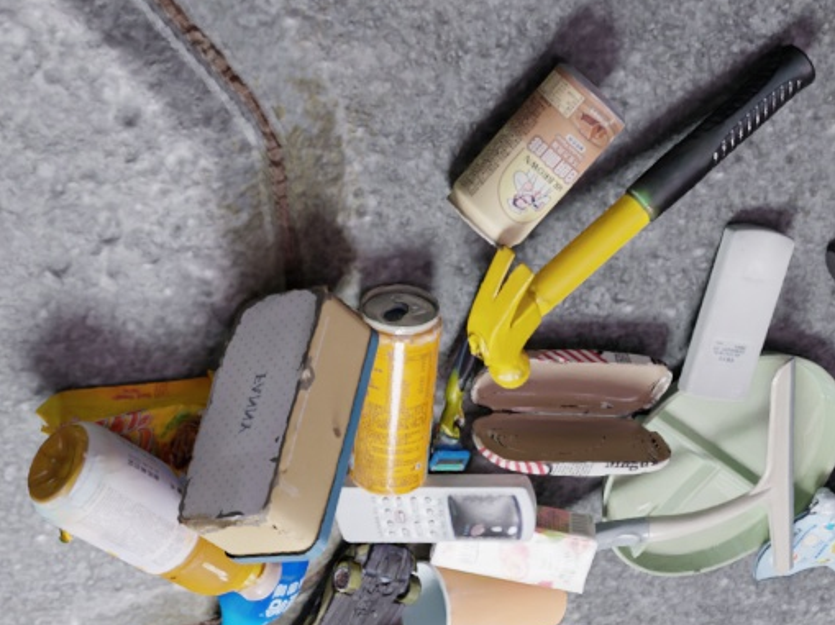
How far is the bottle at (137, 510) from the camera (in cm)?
98.0
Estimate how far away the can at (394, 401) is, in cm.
105.2
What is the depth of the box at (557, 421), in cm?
111.9
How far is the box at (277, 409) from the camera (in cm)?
95.6
